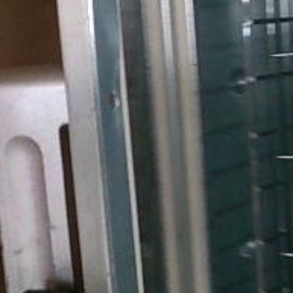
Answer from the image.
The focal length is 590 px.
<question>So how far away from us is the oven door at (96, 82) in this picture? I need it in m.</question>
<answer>approximately 0.137 meters</answer>
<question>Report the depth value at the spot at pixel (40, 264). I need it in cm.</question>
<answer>approximately 16.1 centimeters</answer>
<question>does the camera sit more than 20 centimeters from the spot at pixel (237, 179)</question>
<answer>yep</answer>
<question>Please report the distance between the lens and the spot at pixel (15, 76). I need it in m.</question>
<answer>approximately 0.162 meters</answer>
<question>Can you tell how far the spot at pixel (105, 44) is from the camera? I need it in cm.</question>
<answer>approximately 14.3 centimeters</answer>
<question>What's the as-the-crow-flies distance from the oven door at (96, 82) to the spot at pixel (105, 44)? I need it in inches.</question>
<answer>approximately 0.5 inches</answer>
